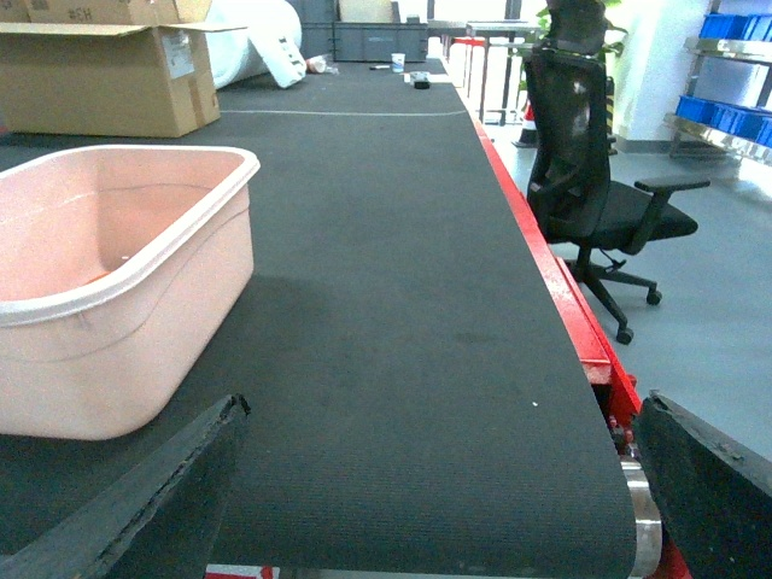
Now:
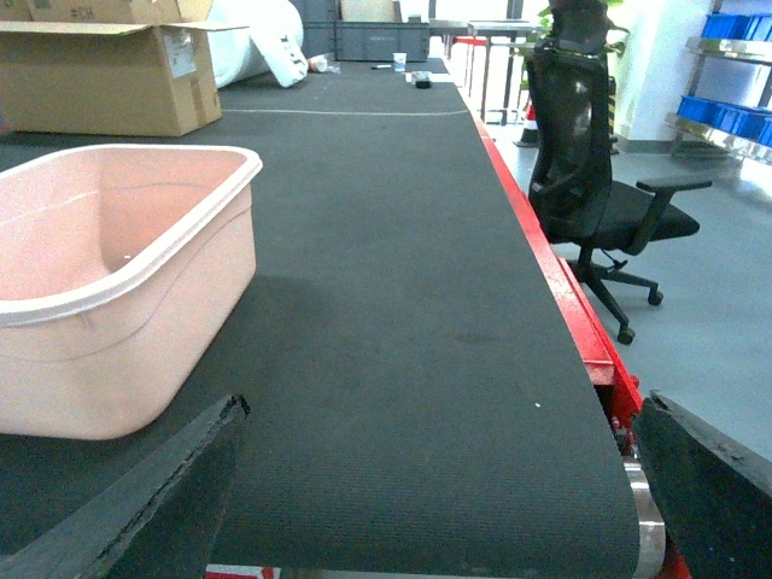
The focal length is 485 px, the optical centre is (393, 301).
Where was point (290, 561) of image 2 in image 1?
[289, 561]
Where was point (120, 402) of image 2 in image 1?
[117, 402]
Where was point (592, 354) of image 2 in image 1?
[589, 352]
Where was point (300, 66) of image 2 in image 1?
[299, 67]
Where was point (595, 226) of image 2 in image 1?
[593, 226]
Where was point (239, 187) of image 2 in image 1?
[236, 187]
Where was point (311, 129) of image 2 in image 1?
[310, 130]
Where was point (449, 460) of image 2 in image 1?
[446, 459]
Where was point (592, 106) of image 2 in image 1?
[591, 107]
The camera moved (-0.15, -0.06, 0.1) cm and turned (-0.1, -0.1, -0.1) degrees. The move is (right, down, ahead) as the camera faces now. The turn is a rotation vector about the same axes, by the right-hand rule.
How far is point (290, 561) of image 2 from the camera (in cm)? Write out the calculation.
In image 1: (289, 561)
Lens distortion: small
With the camera's turn undone = (289, 561) rotated by (0.1, 0.1, 0.1) degrees = (290, 560)
Shift in y = 560 - 561 = -1 px, too small to triangulate
Depth by eye ≈ 33.1 cm
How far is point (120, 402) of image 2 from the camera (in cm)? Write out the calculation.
In image 1: (117, 402)
Lens distortion: small
With the camera's turn undone = (117, 402) rotated by (0.1, 0.1, 0.1) degrees = (118, 401)
Shift in x = 118 - 120 = -2 px, too small to triangulate
Depth by eye ≈ 33.7 cm
